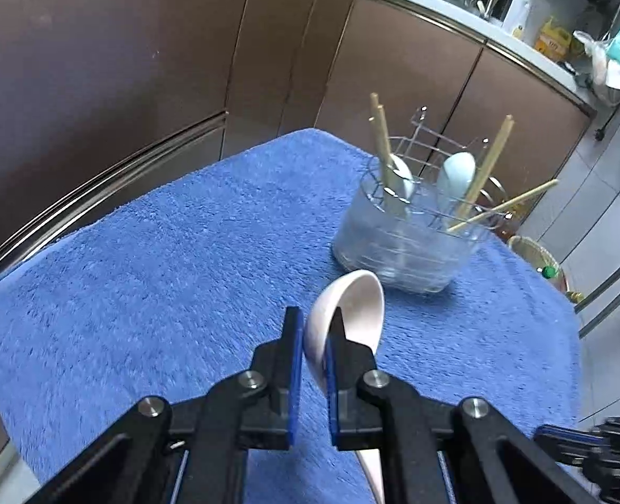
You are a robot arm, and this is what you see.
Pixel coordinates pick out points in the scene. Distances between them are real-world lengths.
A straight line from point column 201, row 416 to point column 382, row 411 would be 4.3 cm long.
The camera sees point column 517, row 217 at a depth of 91.9 cm.
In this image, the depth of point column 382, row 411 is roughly 7.1 cm.
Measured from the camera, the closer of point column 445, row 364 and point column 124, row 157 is point column 445, row 364.
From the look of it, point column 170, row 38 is 35.8 cm from the camera.
